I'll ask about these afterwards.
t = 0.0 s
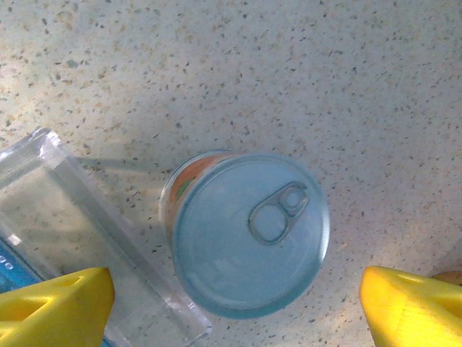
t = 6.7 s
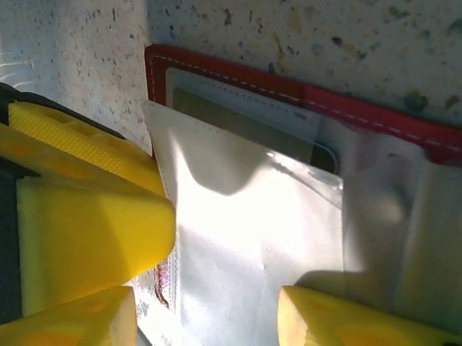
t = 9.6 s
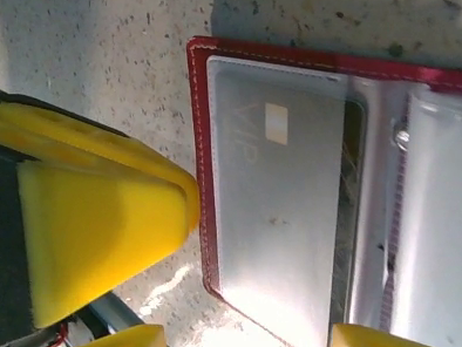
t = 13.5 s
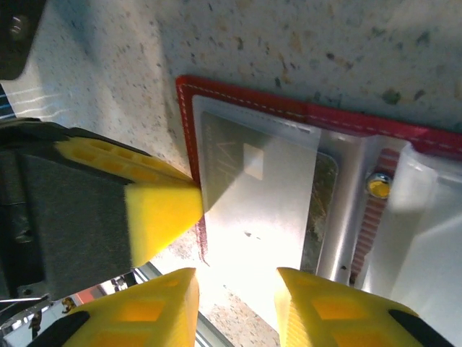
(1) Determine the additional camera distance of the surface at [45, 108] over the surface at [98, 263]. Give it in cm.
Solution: 19.6 cm
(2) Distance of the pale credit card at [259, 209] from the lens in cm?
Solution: 9.9 cm
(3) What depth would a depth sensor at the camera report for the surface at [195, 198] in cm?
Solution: 12.4 cm
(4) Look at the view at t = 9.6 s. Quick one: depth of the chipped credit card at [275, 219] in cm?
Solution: 14.2 cm
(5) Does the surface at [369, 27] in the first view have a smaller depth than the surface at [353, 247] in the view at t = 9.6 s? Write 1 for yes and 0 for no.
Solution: 0
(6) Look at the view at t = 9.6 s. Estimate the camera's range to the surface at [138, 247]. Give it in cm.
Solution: 10.5 cm
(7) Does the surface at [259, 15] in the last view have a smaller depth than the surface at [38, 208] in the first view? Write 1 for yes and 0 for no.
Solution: 1
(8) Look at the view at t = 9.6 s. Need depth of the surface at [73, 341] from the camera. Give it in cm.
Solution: 42.0 cm
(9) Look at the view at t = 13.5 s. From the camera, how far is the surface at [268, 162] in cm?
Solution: 8.7 cm
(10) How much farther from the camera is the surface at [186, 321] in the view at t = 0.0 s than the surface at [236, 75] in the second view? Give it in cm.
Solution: 9.3 cm
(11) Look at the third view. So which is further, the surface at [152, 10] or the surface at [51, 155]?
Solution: the surface at [152, 10]
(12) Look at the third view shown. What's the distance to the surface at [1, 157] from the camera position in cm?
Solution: 8.9 cm
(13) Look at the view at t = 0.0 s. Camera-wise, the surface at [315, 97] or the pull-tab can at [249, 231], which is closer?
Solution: the pull-tab can at [249, 231]
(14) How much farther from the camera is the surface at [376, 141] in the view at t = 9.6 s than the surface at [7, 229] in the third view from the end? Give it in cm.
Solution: 3.3 cm
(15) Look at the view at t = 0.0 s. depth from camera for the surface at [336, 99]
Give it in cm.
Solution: 20.3 cm
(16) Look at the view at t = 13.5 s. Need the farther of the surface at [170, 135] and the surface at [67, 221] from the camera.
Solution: the surface at [170, 135]
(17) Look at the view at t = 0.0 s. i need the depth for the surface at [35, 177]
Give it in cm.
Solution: 14.6 cm
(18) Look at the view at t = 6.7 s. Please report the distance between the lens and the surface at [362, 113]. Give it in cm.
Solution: 6.9 cm
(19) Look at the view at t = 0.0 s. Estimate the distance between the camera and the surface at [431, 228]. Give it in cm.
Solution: 25.4 cm
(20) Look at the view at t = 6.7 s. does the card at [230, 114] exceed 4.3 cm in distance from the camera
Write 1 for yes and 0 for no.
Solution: 1
